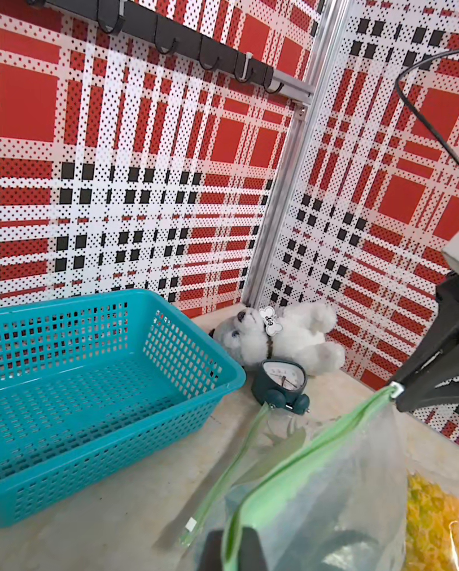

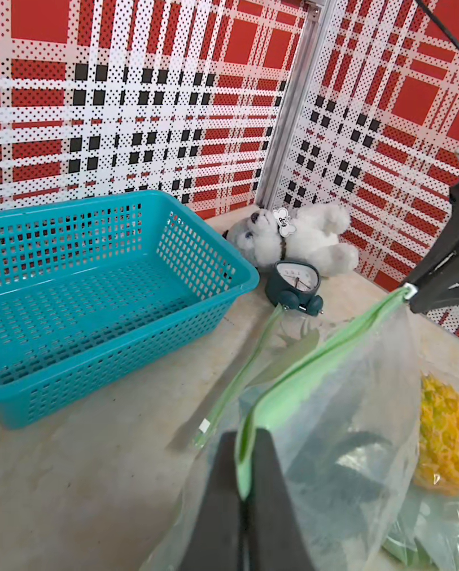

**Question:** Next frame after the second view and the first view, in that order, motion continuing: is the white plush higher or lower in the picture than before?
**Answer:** lower

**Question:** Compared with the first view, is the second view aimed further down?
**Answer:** yes

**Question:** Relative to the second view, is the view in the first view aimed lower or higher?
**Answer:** higher

